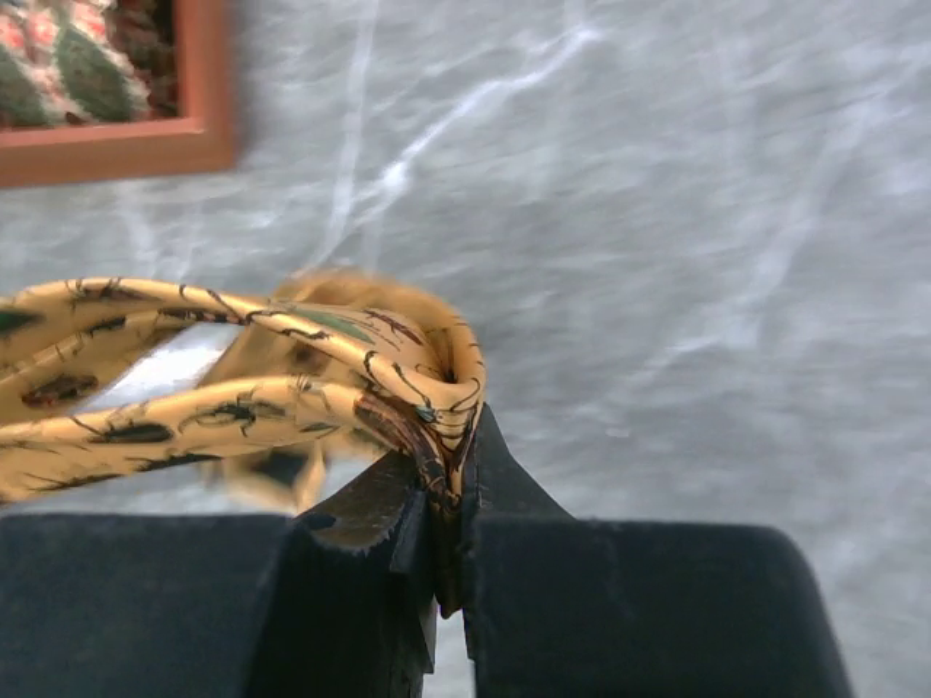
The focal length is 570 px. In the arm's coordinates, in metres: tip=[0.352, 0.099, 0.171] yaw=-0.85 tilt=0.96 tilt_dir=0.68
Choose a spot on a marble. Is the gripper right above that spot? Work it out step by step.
Marble: at (666, 197)
Going straight down, the gripper lands at: (450, 405)
Gap right in the picture: about 0.123 m
Gap up in the picture: about 0.119 m
Picture right, in the arm's axes = (cos(yaw), sin(yaw)) = (cos(-0.85), sin(-0.85)) = (0.660, -0.751)
Picture up, in the arm's axes = (-sin(yaw), cos(yaw)) = (0.751, 0.660)
Move = gap right * picture right + gap up * picture up = 0.123 * (0.660, -0.751) + 0.119 * (0.751, 0.660) = (0.171, -0.014) m
Target = tip + move = (0.352, 0.099) + (0.171, -0.014) = (0.523, 0.085) m
Distance to move = sqrt(0.171^2 + (-0.014)^2) = 0.172 m
Lined up (within 0.02 m)? 0.172 >= 0.02, so no
